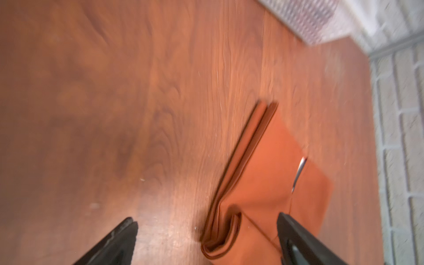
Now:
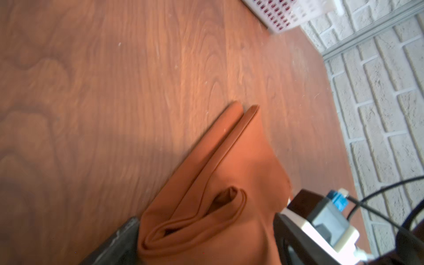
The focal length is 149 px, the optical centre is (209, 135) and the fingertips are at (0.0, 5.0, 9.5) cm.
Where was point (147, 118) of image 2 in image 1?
[210, 117]
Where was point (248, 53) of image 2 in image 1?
[280, 67]
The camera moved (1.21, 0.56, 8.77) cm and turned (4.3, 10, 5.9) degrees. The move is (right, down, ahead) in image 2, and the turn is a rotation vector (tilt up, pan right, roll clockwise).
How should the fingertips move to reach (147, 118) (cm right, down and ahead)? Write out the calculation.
Match in image 1: (210, 117)
Lens distortion: small
With the camera's turn undone = (210, 117) rotated by (-4.3, -10, -5.9) degrees = (183, 129)
Disparity in x = 183 - 147 = 36 px
Pixels from centre = 183 - 209 = -26 px
Depth = (focal length * move right - pixels from centre * move ahead) / disparity = (149 * 1.21 - (-26) * 8.77) / 36 = (180.29 - (-228.02)) / 36 = 408.31 / 36 = 11.3 cm
Right of the camera = (x - centre x) * depth / focal length = (147 - 209) * 11.3 / 149 = -4.7 cm
Down from the camera = (y - centre y) * depth / focal length = (118 - 135) * 11.3 / 149 = -1.3 cm
Offset = (right, down, depth) - fingertips = (-4.7, -1.3, 11.3) - (0.0, 5.0, 9.5) = (-4.7, -6.3, 1.8) cm
Between the fingers? no
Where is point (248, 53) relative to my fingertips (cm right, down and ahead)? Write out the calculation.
Match in image 1: (280, 67)
Lens distortion: small
With the camera's turn undone = (280, 67) rotated by (-4.3, -10, -5.9) degrees = (243, 79)
Disparity in y = 79 - 53 = 26 px
Pixels from centre = 79 - 135 = -56 px
Depth = (focal length * move down - pixels from centre * move ahead) / disparity = (149 * 0.56 - (-56) * 8.77) / 26 = (83.44 - (-491.12)) / 26 = 574.56 / 26 = 22.1 cm
Right of the camera ~ 5.9 cm
Down from the camera ~ -11.5 cm
Offset = (right, down, depth) - fingertips = (5.9, -11.5, 22.1) - (0.0, 5.0, 9.5) = (5.9, -16.5, 12.6) cm
Between the fingers? no
